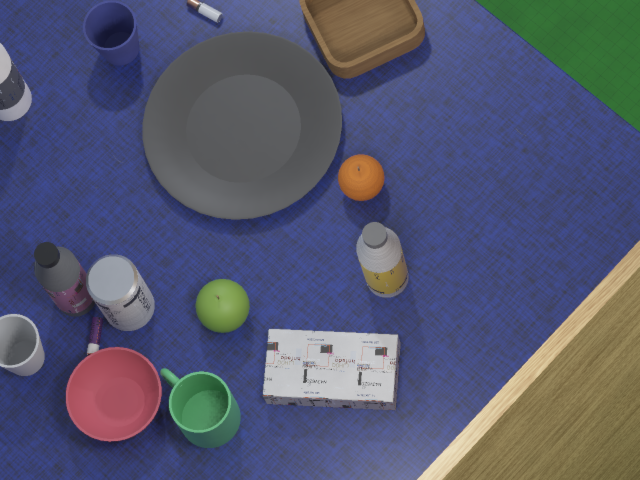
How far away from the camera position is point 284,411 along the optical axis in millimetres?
3031

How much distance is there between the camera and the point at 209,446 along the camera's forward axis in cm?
301.9

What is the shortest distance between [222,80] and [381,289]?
375 mm

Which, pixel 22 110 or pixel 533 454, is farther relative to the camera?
pixel 22 110

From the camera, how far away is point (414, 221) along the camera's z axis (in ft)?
10.146

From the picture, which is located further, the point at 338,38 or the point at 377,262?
the point at 338,38

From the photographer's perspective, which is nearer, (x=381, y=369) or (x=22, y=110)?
(x=381, y=369)

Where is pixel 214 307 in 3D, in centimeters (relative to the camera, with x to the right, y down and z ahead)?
(-13.2, 8.5, 302.1)

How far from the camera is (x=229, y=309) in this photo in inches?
118.94

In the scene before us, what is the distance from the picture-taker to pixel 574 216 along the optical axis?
10.069ft

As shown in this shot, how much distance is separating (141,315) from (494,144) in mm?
506

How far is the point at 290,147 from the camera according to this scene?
10.306ft

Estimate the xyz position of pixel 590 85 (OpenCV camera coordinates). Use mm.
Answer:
(438, -250, 3900)

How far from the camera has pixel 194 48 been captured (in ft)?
10.459

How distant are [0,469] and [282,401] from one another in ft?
1.214

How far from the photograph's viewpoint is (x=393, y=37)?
3176 mm

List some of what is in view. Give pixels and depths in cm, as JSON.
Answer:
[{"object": "mug", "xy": [203, 408], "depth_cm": 304.0}, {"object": "can", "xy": [120, 292], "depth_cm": 297.8}]

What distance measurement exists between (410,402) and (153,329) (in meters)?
0.346
